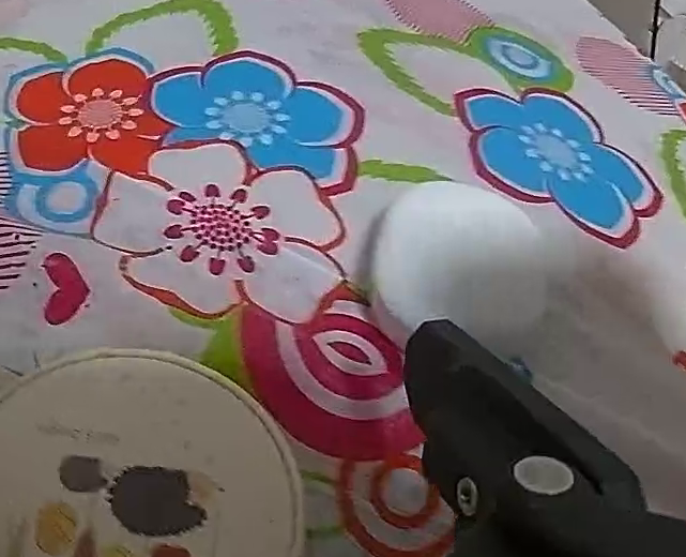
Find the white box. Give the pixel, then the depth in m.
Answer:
[459,260], 0.164 m

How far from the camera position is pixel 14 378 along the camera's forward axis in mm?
138

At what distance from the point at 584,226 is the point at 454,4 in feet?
0.484

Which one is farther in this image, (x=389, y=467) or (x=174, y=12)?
(x=174, y=12)

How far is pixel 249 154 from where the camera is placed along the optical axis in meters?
0.202

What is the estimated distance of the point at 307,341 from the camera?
0.500 feet

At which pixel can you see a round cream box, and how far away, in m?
(122,517), 0.116 m

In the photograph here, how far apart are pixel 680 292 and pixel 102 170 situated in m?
0.190

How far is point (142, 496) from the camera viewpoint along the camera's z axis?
120 mm

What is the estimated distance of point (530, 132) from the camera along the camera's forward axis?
0.785 ft

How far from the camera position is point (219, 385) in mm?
140

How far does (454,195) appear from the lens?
17.8 cm

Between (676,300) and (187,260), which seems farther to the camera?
(676,300)

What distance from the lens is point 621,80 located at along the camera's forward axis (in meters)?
0.287

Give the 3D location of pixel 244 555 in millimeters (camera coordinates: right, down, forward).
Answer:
(-17, 53, 117)

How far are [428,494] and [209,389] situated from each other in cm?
5.4

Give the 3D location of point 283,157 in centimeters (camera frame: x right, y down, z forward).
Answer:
(-1.8, -3.8, 20.4)

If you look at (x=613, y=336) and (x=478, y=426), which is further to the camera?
(x=613, y=336)

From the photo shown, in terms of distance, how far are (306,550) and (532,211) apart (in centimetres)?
13.1
